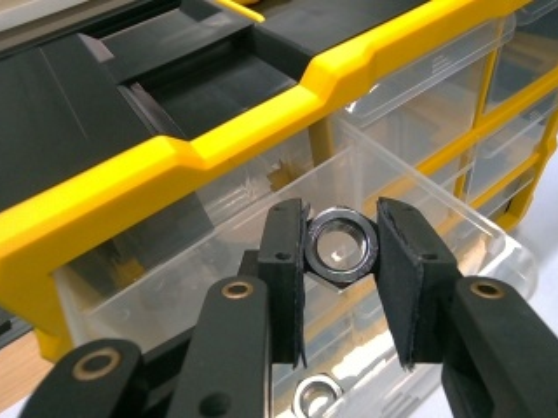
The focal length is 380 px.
Q1. What distance is the spot at pixel x=251, y=300 from the camera at? Tell me briefly.
A1. Maybe 68mm.

Q2. Would you say the spot at pixel x=344, y=338 is behind the spot at pixel x=421, y=284, depth-wise, from the camera's view? True or false?
A2. true

Q3. For this image, is the camera closer to the spot at pixel x=511, y=269 or not, when compared with the spot at pixel x=356, y=342? True or false?
A3. true

Q4. i need the depth for the spot at pixel x=168, y=53
Answer in a sentence.
A4. The depth is 179mm.

